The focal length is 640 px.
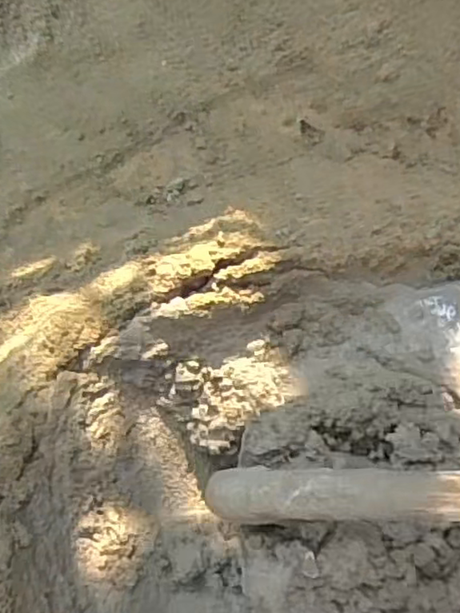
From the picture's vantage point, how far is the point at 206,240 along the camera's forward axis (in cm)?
88.9

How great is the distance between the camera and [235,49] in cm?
124.4

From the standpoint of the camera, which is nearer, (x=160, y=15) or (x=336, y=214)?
(x=336, y=214)

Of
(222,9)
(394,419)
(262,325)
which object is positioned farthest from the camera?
(222,9)

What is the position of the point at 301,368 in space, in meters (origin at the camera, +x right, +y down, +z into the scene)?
(0.096, 0.084, 0.862)

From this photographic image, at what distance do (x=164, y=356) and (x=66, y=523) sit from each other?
0.250 meters

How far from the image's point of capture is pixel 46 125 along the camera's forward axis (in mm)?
1273

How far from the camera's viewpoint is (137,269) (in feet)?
3.012

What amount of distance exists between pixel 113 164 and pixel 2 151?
229mm

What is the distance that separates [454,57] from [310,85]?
0.246 meters

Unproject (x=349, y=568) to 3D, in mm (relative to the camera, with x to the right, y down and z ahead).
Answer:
(110, 243, 587)

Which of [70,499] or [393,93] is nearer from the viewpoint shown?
[70,499]

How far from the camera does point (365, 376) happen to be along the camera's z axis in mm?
836

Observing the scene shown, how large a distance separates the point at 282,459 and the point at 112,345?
30.3 cm

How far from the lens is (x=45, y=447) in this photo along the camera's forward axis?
0.773 m

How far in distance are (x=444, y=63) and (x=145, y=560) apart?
934mm

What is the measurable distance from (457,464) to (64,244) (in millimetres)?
753

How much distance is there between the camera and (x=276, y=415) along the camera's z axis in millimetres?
680

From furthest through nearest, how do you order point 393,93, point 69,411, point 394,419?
point 393,93
point 69,411
point 394,419

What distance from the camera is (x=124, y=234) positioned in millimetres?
1081

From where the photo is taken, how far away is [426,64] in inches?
44.47

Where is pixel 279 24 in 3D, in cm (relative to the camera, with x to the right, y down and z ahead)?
(9.2, -53.0, 122.4)

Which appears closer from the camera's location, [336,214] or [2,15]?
[336,214]
